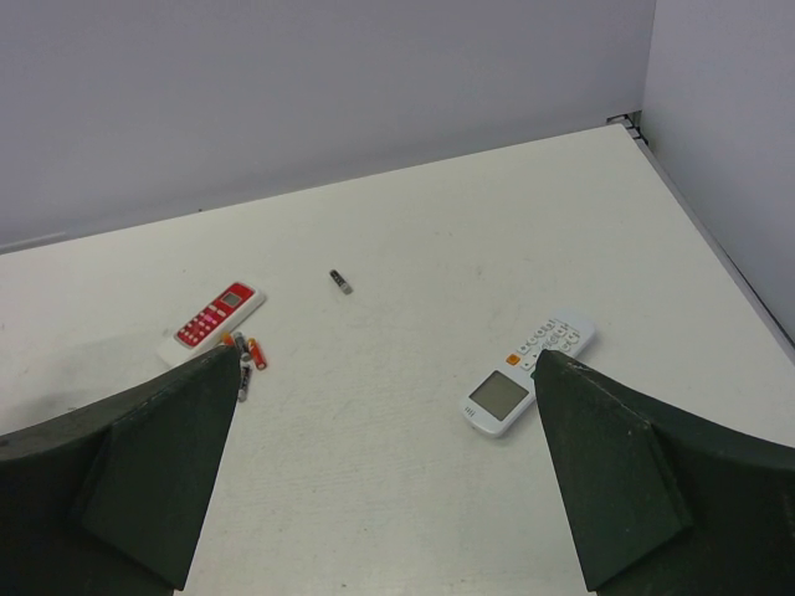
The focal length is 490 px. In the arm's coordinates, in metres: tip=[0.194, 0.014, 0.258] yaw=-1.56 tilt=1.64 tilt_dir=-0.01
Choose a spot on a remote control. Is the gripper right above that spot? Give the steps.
Remote control: at (503, 394)
Going straight down, the gripper lands at: (485, 584)
Offset right in the image ≈ 0.034 m
Offset up in the image ≈ 0.137 m
Image right, in the arm's axes = (cos(yaw), sin(yaw)) = (cos(-1.56), sin(-1.56)) = (0.011, -1.000)
Image up, in the arm's axes = (-sin(yaw), cos(yaw)) = (1.000, 0.011)
Move = offset right * image right + offset up * image up = 0.034 * (0.011, -1.000) + 0.137 * (1.000, 0.011) = (0.137, -0.032) m
Target = tip + move = (0.194, 0.014) + (0.137, -0.032) = (0.331, -0.018) m
Distance to move = sqrt(0.137^2 + (-0.032)^2) = 0.141 m
Lined up (within 0.02 m)? 0.141 >= 0.02, so no
